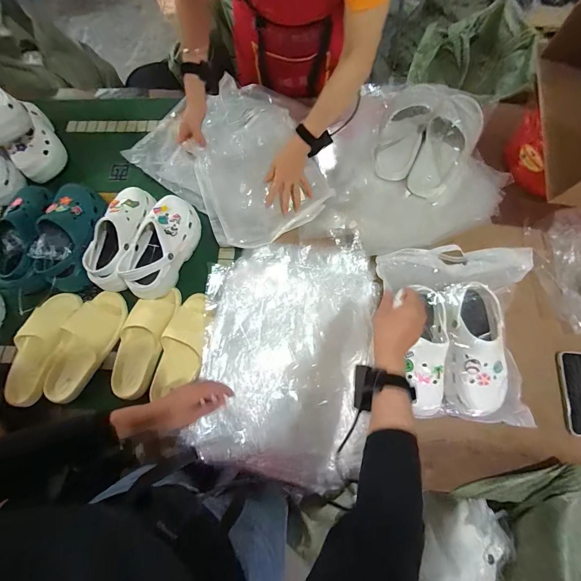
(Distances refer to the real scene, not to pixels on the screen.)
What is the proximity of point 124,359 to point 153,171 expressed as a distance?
0.48m

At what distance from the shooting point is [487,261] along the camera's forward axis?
2.020 feet

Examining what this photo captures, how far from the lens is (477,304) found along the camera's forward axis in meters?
0.57

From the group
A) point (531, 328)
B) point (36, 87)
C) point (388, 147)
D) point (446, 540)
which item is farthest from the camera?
point (36, 87)

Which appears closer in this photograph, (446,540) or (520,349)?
(446,540)

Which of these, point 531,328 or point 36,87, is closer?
point 531,328

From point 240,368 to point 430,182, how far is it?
58.8 centimetres

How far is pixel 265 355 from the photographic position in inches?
24.85

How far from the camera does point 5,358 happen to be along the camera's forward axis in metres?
0.68

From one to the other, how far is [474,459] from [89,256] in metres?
0.90

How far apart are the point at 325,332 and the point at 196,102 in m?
0.63

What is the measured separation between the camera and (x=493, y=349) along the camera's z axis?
21.58 inches

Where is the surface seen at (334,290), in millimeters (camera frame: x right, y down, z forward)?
(93, 0, 642)

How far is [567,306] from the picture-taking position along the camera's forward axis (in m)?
0.63

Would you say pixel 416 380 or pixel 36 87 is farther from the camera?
pixel 36 87

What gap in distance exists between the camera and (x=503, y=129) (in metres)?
0.81

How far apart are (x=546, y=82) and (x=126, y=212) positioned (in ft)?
3.23

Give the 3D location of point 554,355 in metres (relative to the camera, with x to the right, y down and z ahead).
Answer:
(0.540, 0.132, 0.622)

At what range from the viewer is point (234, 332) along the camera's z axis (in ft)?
2.06

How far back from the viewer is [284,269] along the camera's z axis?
2.188 feet

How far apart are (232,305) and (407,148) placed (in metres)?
0.55

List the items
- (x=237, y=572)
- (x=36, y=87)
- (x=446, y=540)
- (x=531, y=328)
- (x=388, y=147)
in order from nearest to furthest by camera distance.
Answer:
(x=237, y=572)
(x=446, y=540)
(x=531, y=328)
(x=388, y=147)
(x=36, y=87)

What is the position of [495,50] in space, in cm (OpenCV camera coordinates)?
(64.3, -75.2, 95.3)
